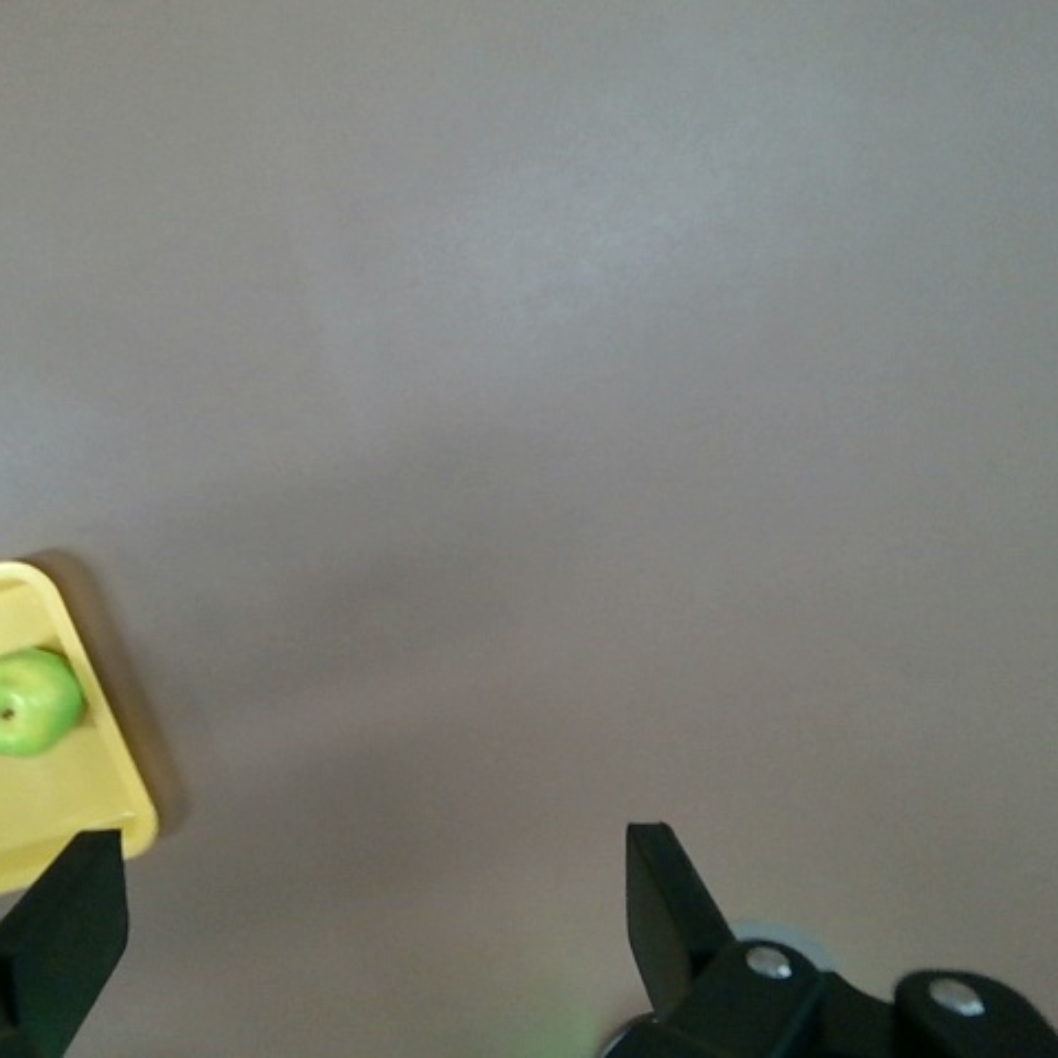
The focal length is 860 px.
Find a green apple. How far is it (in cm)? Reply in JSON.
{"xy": [23, 695], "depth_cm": 63.0}
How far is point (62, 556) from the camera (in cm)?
67.5
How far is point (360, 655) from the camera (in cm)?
67.8
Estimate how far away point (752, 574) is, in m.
0.644
